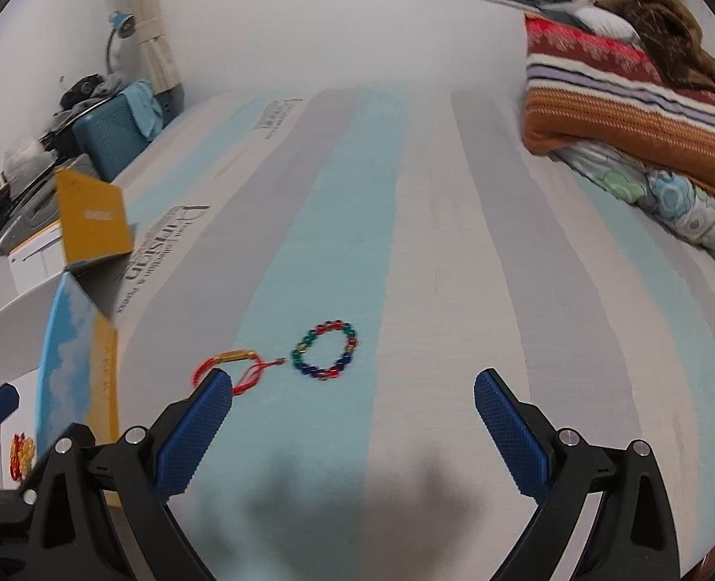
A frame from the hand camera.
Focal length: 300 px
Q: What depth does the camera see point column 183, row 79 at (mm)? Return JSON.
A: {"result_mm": 869}
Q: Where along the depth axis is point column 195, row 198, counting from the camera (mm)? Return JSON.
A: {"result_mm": 521}
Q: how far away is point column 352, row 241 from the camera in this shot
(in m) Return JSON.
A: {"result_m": 0.404}
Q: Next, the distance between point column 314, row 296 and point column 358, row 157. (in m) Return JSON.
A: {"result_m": 0.377}
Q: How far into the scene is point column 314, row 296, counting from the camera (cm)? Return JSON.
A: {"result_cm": 33.7}
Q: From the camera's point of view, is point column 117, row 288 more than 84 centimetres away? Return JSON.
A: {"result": false}
